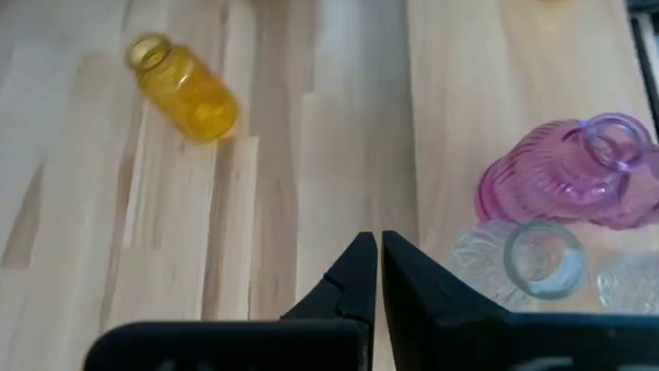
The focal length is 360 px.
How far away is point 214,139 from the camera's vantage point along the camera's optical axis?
37.4cm

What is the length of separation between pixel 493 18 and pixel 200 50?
1.015 feet

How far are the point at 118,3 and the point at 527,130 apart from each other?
0.478 m

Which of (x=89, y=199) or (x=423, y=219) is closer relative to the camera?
(x=423, y=219)

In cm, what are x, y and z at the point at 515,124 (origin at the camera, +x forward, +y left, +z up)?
(29.6, -15.9, 5.2)

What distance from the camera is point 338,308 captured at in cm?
6.1

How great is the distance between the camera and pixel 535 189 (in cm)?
21.7

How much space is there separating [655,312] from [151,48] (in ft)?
1.290

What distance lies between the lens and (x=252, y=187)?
356 mm

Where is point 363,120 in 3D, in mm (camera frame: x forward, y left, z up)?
(360, -36, 66)

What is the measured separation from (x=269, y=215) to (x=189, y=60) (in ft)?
0.500

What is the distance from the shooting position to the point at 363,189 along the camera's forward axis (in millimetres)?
342

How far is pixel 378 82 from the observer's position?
1.211ft

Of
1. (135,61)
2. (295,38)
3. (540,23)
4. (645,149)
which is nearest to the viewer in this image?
(645,149)

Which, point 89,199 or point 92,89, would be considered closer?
point 89,199

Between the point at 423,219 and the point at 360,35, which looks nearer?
the point at 423,219

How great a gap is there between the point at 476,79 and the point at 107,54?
0.407 m

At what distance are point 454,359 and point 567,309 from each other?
0.268 meters

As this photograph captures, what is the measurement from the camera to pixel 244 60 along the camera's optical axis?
0.395 meters

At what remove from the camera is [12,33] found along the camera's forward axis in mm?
440

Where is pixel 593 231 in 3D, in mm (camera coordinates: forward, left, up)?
(266, -207, -36)

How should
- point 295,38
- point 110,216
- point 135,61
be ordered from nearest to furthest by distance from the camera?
1. point 135,61
2. point 110,216
3. point 295,38

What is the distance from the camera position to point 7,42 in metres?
0.438
